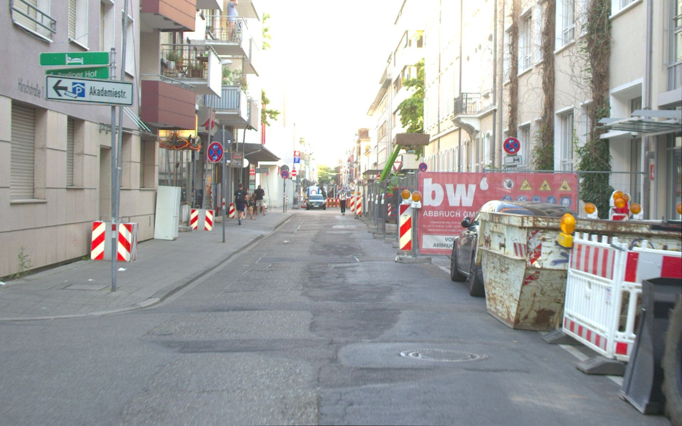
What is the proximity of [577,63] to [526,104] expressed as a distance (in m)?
8.63

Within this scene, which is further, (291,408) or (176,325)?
(176,325)

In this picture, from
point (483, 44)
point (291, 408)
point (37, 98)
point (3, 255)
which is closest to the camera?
point (291, 408)

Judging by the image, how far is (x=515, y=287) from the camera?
13744 millimetres

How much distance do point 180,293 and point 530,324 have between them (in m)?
6.55

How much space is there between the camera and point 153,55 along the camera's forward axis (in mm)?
34280

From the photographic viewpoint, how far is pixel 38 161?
66.9 ft

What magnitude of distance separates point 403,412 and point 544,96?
109 ft

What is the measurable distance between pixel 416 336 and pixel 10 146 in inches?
318

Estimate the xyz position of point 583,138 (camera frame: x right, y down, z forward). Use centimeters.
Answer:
(732, -210, 3640)

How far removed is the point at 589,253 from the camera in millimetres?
11860

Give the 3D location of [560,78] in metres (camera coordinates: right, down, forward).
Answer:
(6.68, -3.88, 36.64)

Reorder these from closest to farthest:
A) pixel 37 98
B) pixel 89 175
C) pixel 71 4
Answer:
1. pixel 37 98
2. pixel 71 4
3. pixel 89 175

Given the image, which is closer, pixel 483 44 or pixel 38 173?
pixel 38 173

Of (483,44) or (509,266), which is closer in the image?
(509,266)

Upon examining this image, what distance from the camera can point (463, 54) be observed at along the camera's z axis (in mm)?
66530

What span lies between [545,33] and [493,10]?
13.1 m

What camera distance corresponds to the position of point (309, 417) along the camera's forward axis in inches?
314

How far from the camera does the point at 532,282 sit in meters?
12.7

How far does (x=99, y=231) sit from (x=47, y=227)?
14.3ft

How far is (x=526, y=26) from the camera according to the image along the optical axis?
43936mm

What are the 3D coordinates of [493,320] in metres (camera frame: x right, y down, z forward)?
(1.83, 1.31, 14.36)

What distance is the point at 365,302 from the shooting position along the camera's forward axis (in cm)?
1653
